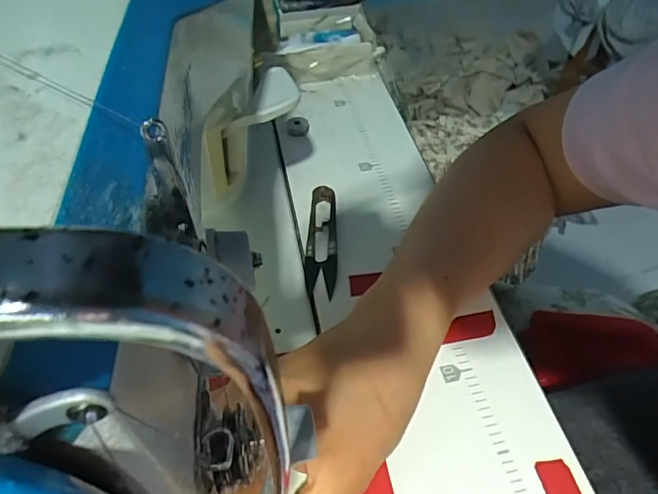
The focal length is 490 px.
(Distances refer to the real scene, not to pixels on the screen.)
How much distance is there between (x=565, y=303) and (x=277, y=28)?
0.462 m

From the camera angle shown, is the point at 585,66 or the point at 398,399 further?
the point at 585,66

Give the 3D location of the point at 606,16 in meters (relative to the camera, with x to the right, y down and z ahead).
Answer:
(0.766, -0.635, 1.359)

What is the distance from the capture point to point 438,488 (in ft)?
0.835

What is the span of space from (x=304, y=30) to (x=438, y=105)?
1.385 metres

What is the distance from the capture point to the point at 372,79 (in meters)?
0.513

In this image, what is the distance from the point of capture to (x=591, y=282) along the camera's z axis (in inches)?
52.24

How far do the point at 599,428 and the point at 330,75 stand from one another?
1.353 feet

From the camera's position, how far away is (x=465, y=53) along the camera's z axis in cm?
221.0

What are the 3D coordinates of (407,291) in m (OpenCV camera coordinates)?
(0.041, 0.023, 0.253)

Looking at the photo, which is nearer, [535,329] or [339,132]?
[339,132]

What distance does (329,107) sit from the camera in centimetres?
48.1

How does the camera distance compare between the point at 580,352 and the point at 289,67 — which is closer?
the point at 289,67

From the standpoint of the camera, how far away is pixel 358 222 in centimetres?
38.0

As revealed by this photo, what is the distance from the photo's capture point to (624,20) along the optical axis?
1.320 meters

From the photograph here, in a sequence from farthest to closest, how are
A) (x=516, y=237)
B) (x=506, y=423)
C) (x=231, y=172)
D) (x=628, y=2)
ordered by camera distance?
(x=628, y=2) > (x=231, y=172) > (x=516, y=237) > (x=506, y=423)

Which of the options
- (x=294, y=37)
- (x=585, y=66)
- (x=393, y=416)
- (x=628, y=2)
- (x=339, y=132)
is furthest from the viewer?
(x=585, y=66)

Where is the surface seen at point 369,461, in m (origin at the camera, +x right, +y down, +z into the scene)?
(0.018, 0.094, 0.214)

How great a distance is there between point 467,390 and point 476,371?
0.044ft

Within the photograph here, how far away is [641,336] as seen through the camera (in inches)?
21.97

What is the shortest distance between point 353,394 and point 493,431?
0.108 m

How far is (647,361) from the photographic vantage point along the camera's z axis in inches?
21.36

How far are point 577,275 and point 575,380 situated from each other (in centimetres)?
87.5
